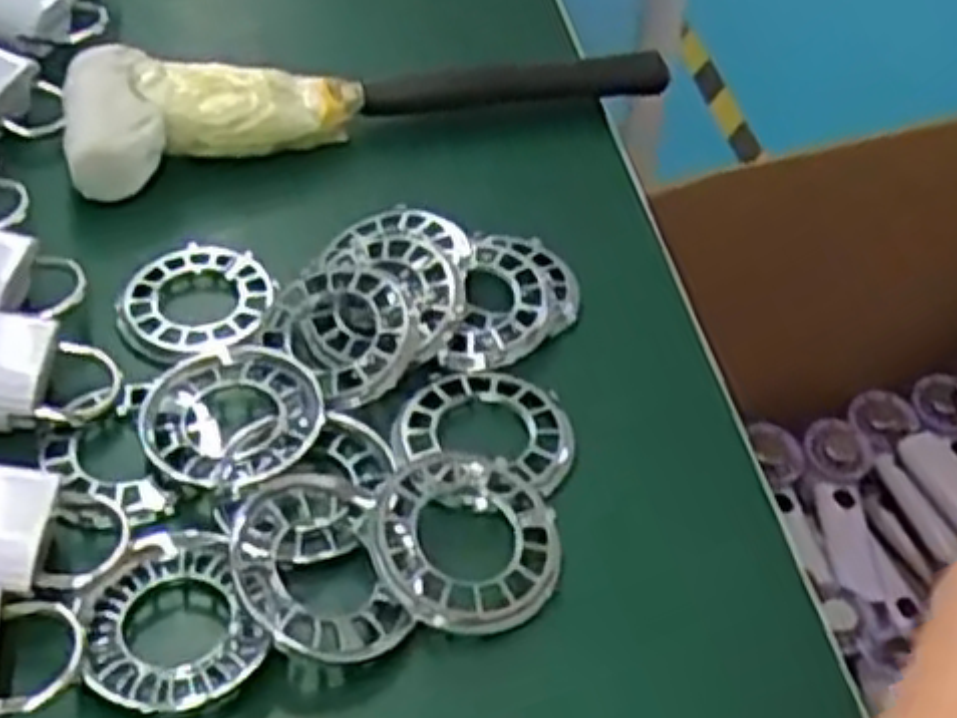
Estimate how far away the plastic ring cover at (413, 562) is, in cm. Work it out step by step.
Opposite edges: (366, 546), (561, 546)
Real size ~ 5.8 cm
Size in the image = 561 - 366 = 195 px
Focal length ~ 1310 px
Distance = focal length * real size / size in the image = 1310 * 5.8 / 195 = 39.0 cm
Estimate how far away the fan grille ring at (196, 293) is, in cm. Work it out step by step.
Opposite edges: (117, 304), (273, 304)
Real size ~ 5.7 cm
Size in the image = 273 - 117 = 156 px
Distance = focal length * real size / size in the image = 1310 * 5.7 / 156 = 47.9 cm
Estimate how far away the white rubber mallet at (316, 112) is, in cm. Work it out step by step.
Opposite edges: (65, 89), (667, 89)
Real size ~ 25.6 cm
Size in the image = 667 - 65 = 602 px
Distance = focal length * real size / size in the image = 1310 * 25.6 / 602 = 55.7 cm
